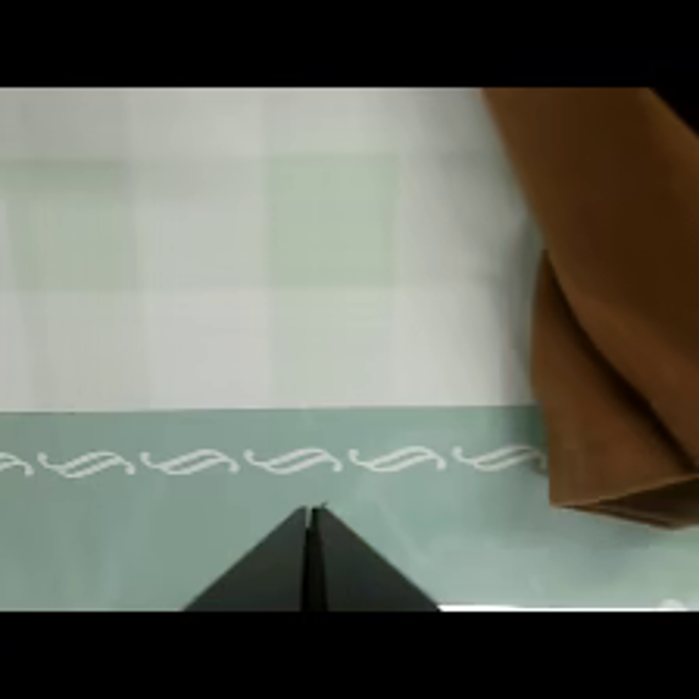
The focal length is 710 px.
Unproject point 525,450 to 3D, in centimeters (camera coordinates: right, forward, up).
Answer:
(8.1, 26.1, -2.3)

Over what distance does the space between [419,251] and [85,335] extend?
119mm

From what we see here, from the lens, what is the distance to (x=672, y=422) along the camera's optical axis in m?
0.24

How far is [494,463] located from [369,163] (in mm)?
116

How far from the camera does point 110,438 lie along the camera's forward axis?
0.859 feet

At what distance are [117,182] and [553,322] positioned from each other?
0.15 m

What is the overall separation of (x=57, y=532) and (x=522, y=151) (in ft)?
0.70

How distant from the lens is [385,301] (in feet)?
0.81

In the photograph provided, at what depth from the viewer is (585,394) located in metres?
0.24

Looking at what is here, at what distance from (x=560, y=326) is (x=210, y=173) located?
0.13 metres

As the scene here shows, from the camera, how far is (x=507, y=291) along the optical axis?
0.802 feet

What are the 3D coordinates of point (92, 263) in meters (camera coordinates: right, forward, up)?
(-0.072, 0.244, 0.043)

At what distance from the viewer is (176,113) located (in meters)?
0.23

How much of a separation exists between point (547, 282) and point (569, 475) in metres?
0.07

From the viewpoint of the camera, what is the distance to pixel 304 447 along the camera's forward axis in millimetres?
262

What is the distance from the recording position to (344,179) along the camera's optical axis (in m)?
0.23

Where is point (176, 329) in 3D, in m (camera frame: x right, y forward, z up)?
(-0.044, 0.250, 0.021)

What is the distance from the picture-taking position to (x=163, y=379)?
0.837 ft
